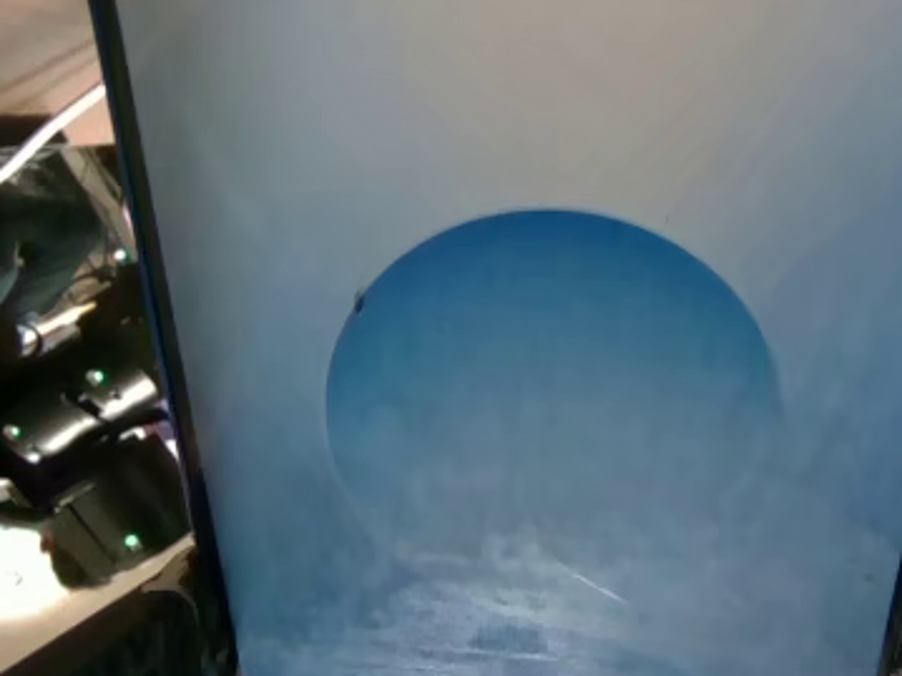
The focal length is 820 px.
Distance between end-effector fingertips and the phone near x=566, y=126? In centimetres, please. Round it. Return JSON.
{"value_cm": 6}

